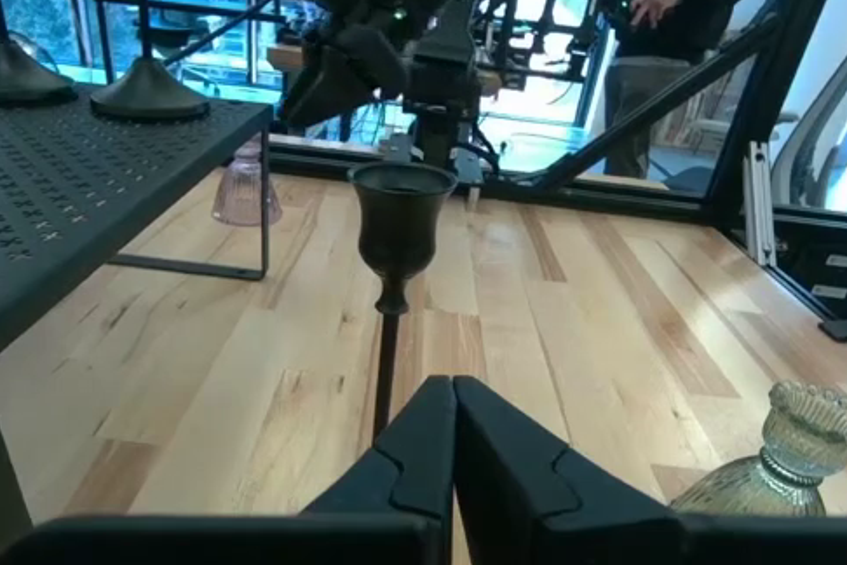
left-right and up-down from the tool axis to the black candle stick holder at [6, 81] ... left by 24 cm, up by 7 cm
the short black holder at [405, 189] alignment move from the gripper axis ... left by 1 cm, up by 3 cm
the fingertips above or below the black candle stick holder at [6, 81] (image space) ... below
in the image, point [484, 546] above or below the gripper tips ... below
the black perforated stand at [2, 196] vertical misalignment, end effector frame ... up by 2 cm
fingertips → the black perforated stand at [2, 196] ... 21 cm
